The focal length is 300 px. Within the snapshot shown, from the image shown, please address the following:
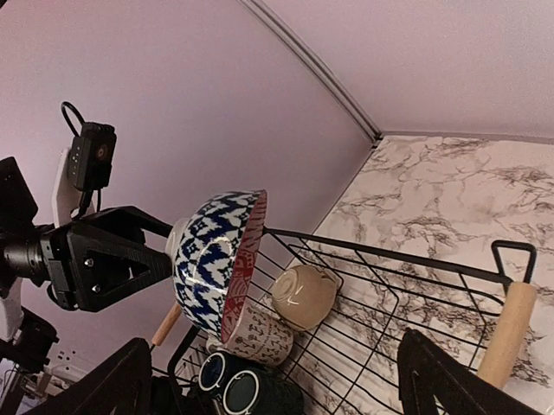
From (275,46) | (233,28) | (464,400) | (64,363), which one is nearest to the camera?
(464,400)

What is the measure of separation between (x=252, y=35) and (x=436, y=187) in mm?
512

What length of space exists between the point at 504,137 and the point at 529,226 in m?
0.19

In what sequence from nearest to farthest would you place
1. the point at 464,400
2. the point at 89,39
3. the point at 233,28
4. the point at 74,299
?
the point at 464,400
the point at 74,299
the point at 89,39
the point at 233,28

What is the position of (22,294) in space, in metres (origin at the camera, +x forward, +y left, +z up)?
(0.492, 0.559, -0.201)

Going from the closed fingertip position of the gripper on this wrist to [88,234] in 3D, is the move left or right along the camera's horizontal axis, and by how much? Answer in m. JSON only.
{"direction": "left", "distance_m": 0.127}

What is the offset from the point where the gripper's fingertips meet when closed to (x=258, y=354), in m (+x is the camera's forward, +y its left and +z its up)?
(0.334, 0.019, -0.180)

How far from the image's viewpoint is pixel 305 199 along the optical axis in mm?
730

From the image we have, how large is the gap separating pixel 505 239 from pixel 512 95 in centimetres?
22.5

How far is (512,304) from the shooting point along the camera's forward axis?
0.12 m

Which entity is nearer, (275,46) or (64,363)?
(64,363)

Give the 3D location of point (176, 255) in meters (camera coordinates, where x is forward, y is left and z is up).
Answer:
(0.170, 0.056, -0.030)

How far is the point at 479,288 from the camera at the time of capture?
305mm

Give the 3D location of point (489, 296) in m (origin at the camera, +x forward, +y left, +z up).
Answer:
(0.285, -0.269, -0.112)

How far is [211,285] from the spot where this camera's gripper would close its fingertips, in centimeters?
7.2

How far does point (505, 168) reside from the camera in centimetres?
36.7

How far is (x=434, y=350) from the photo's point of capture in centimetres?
7.4

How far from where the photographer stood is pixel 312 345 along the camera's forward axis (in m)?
0.46

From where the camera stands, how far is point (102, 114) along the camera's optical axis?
52.1 cm

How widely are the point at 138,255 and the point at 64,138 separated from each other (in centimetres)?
48.0

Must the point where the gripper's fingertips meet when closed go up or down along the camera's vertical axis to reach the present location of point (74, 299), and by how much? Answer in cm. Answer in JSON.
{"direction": "down", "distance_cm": 2.1}

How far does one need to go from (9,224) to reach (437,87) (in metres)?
0.64

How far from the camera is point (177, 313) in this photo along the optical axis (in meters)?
0.46

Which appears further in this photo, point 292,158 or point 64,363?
point 292,158

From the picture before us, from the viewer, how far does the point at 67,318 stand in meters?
0.54

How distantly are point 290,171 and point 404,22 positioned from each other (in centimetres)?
41.9

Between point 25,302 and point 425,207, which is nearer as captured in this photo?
point 425,207
